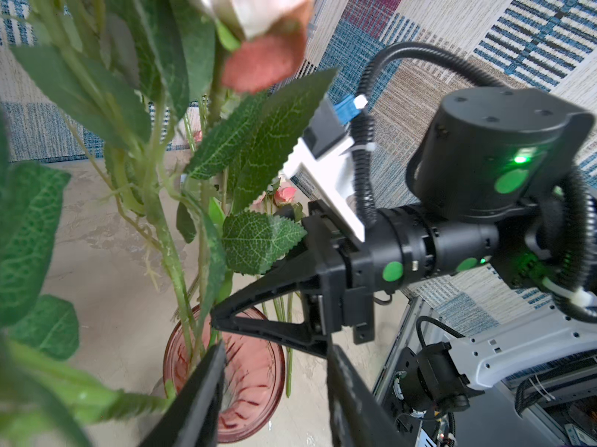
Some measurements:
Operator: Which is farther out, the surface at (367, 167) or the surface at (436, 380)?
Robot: The surface at (436, 380)
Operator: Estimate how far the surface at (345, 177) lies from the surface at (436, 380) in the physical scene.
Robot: 0.419 meters
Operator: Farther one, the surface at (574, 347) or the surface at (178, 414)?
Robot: The surface at (574, 347)
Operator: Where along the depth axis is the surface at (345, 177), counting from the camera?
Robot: 0.167 meters
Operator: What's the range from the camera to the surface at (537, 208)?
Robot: 0.175 meters
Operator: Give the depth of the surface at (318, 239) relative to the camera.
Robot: 0.165 meters
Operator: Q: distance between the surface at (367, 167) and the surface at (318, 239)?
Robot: 0.052 meters
